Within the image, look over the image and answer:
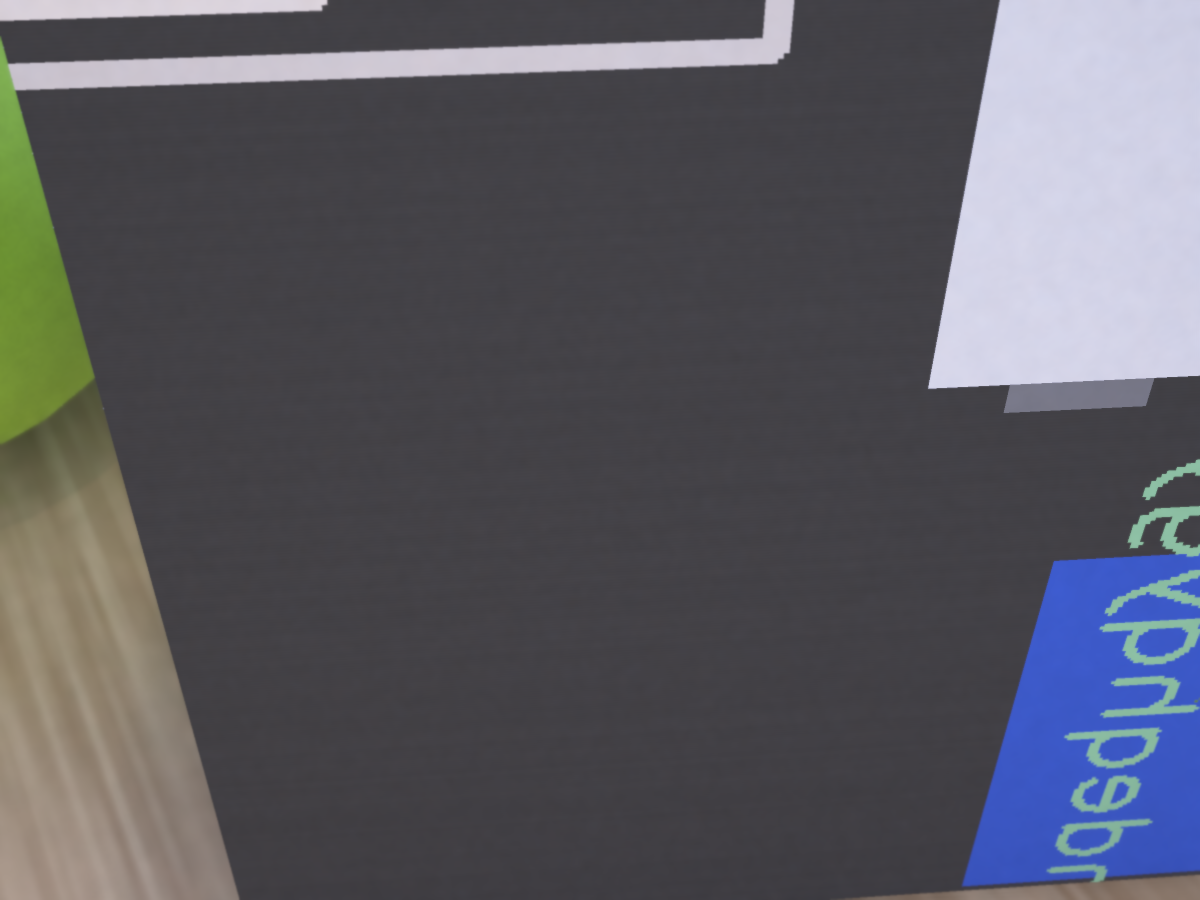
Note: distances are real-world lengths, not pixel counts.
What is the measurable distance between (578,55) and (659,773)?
8.0 cm

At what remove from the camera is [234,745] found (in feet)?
0.484

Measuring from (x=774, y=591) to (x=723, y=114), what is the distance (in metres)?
0.049

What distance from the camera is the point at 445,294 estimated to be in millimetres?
115

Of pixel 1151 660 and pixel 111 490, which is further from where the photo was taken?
pixel 111 490

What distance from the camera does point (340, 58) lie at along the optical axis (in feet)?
0.333

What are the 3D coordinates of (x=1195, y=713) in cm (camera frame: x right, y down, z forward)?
(6.1, 2.7, 15.6)

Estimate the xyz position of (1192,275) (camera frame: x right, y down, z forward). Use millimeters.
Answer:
(46, -14, 119)

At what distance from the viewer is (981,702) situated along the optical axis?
152 mm

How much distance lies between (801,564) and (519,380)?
0.109ft

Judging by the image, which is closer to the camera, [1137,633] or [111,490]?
[1137,633]

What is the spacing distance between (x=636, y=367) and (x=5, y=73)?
113 mm

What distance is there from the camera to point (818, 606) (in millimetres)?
141

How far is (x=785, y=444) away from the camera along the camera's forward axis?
0.127m

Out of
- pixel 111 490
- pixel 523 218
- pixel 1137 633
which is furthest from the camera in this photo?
pixel 111 490

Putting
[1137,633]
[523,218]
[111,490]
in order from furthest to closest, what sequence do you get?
[111,490]
[1137,633]
[523,218]

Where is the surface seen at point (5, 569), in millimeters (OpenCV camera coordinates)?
(-83, 17, 214)

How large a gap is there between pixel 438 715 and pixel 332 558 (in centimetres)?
2.3

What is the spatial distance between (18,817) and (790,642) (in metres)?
0.099

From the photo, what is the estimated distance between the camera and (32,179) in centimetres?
19.3

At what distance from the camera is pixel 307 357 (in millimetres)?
118

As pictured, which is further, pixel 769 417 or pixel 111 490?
pixel 111 490

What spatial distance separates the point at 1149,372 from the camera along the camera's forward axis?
12.5 centimetres
